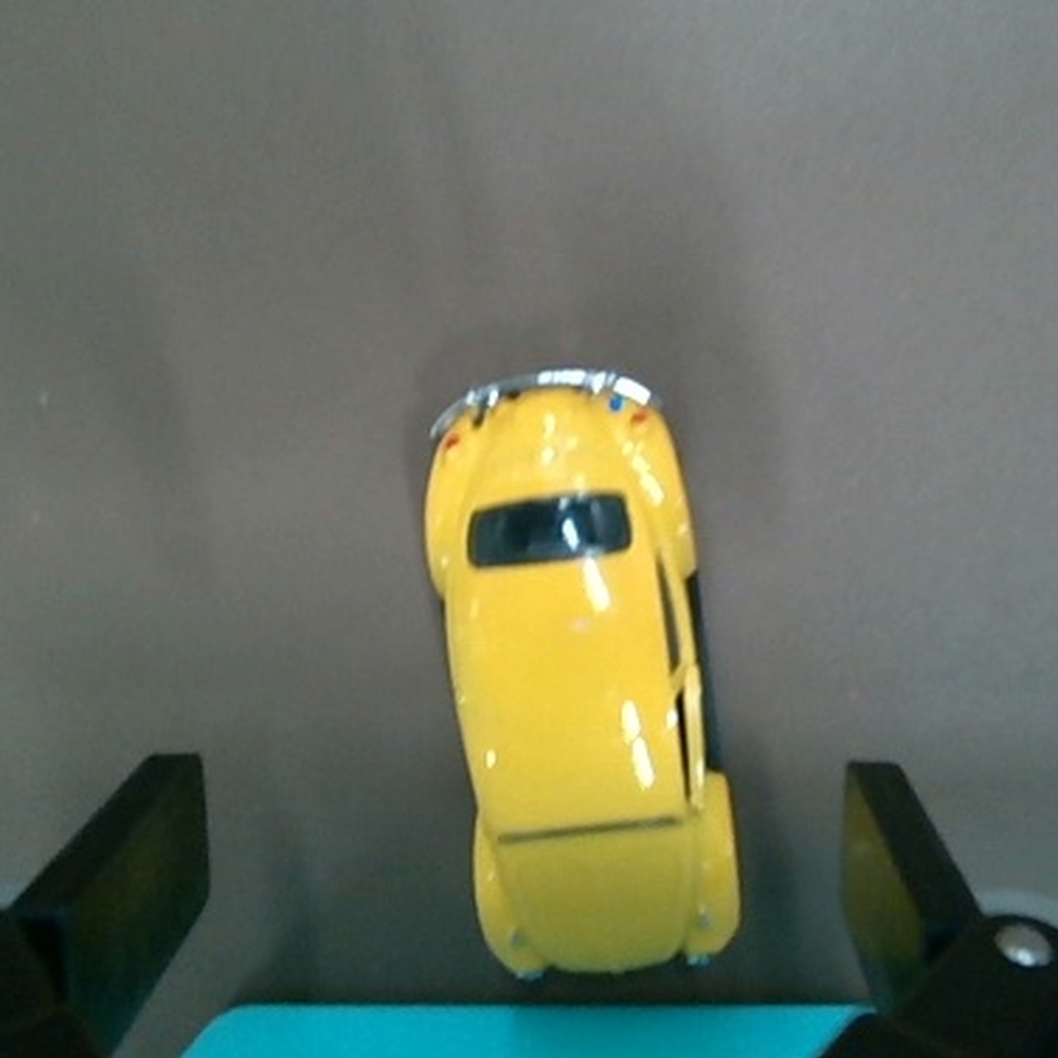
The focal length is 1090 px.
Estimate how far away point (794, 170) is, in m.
0.198
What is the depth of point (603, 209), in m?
0.200
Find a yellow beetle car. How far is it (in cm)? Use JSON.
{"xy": [558, 524], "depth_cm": 18.0}
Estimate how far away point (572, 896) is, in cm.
18.4
